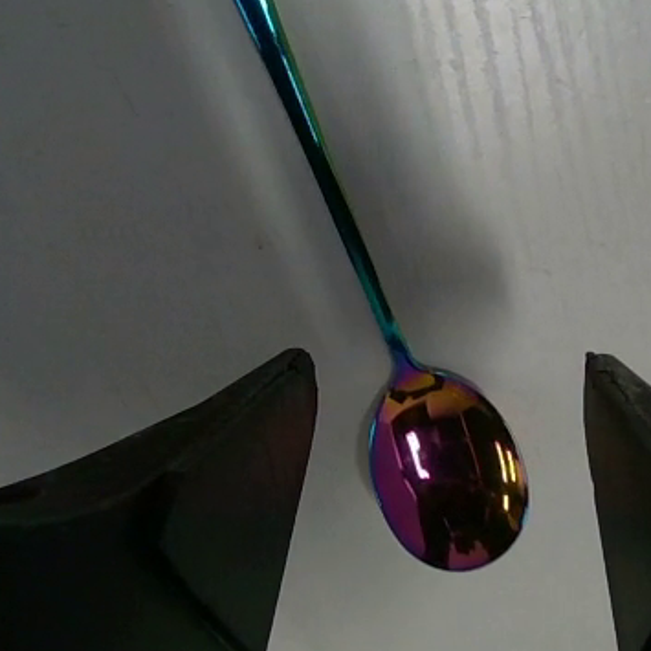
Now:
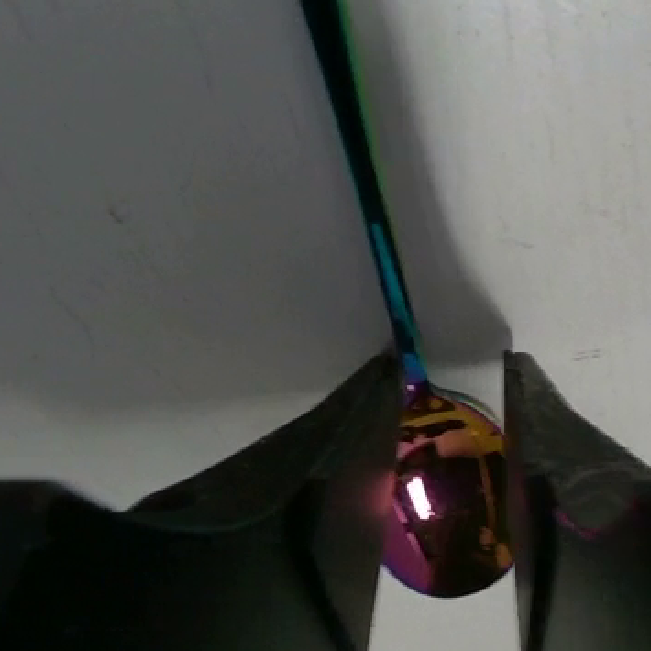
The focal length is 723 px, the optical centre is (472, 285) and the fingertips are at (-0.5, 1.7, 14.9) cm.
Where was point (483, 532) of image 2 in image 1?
[494, 499]
